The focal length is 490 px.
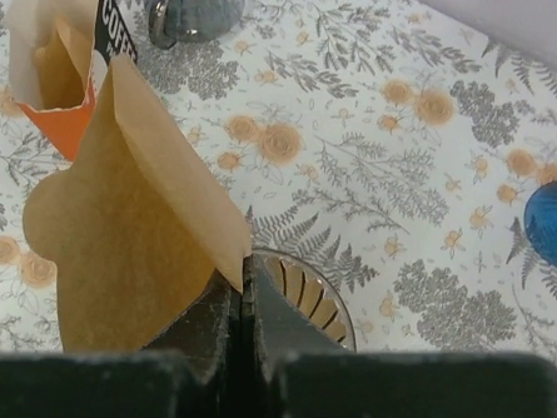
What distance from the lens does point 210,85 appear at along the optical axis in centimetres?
52.0

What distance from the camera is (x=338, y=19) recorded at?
0.554m

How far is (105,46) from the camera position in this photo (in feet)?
1.377

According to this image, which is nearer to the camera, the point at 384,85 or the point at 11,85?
the point at 11,85

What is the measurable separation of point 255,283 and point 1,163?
1.509ft

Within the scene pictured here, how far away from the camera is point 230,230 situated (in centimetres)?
12.2

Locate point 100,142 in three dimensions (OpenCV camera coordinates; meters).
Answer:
(-0.041, -0.015, 0.110)

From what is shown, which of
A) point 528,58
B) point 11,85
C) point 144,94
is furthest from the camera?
point 528,58

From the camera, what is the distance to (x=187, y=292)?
0.125m

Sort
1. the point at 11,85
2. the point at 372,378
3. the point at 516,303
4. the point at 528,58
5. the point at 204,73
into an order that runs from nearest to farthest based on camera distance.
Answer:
the point at 372,378
the point at 11,85
the point at 516,303
the point at 204,73
the point at 528,58

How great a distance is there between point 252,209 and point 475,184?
9.06 inches

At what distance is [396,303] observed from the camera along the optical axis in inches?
18.68

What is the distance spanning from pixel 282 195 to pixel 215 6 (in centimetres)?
20.2

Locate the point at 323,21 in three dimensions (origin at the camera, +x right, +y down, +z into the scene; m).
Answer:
(0.050, -0.210, 0.551)

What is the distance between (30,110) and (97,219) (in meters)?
0.306

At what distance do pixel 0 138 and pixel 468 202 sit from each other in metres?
0.483

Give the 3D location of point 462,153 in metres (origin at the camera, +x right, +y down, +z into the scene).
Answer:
(0.191, -0.058, 0.522)

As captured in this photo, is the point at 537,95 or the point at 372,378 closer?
the point at 372,378

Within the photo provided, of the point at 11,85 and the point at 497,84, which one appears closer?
the point at 11,85

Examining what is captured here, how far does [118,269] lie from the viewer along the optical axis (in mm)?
121

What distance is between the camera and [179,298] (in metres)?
0.125

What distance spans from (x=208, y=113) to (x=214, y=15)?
0.098 meters

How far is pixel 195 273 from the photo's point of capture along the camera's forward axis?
0.405ft
